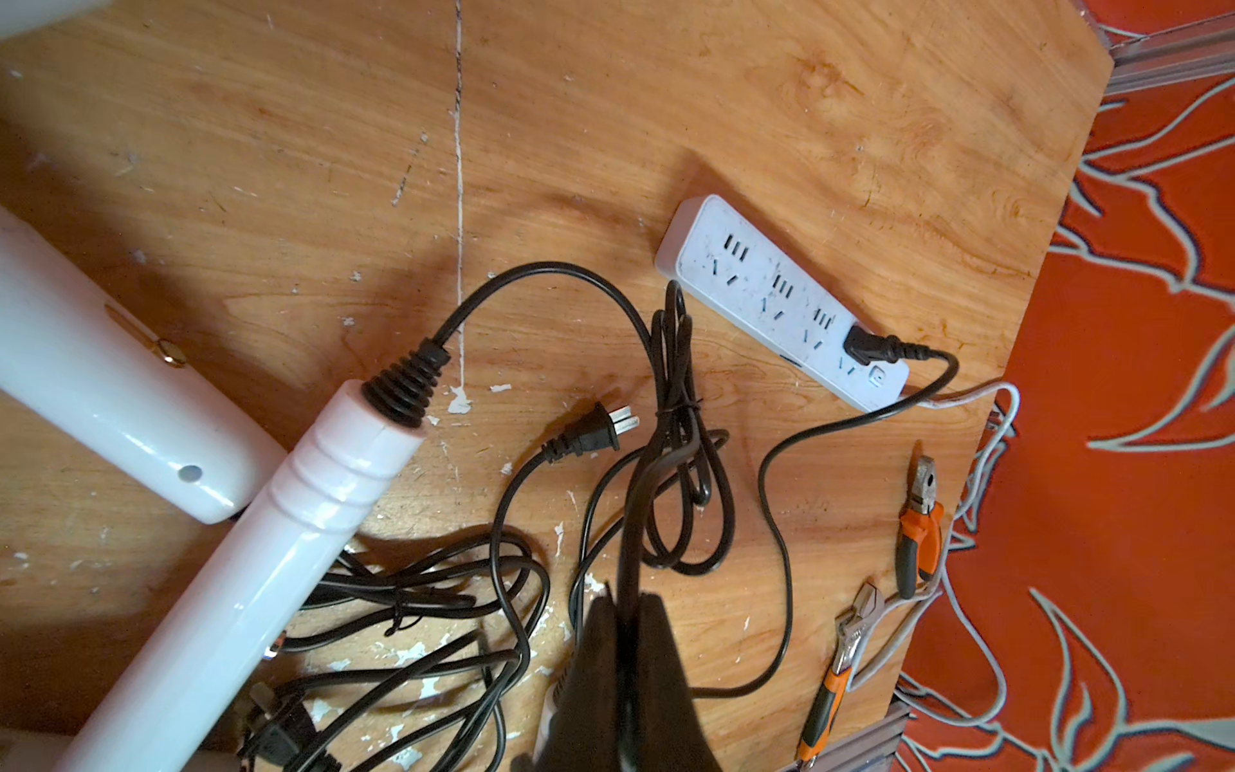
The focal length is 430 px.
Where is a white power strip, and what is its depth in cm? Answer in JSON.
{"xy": [718, 255], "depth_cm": 22.8}
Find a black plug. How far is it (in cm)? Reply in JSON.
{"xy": [868, 347], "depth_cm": 28.1}
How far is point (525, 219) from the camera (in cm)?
20.6
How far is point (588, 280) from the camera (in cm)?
21.6
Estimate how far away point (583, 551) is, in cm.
26.5
